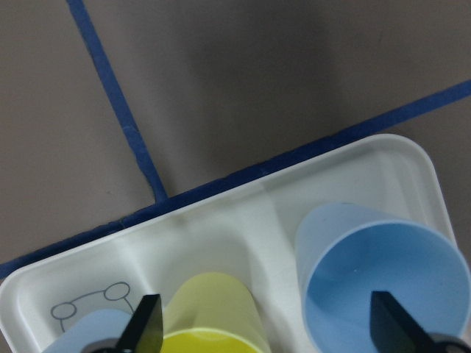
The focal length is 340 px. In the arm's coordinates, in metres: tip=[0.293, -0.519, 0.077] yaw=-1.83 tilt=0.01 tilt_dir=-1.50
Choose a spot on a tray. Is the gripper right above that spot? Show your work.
Tray: pixel (238, 232)
Where the gripper would land: (255, 250)
Gap right in the image ≈ -0.012 m
Gap up in the image ≈ 0.013 m
Image right, in the arm's axes = (cos(yaw), sin(yaw)) = (cos(-1.83), sin(-1.83)) = (-0.256, -0.967)
Image up, in the arm's axes = (-sin(yaw), cos(yaw)) = (0.967, -0.256)
Move = gap right × image right + gap up × image up = -0.012 × (-0.256, -0.967) + 0.013 × (0.967, -0.256) = (0.016, 0.008) m
New position = tip + move = (0.293, -0.519) + (0.016, 0.008) = (0.309, -0.511) m
Length of the move = √(0.016² + 0.008²) = 0.018 m
Lined up (within 0.02 m)? 0.018 < 0.02, so yes
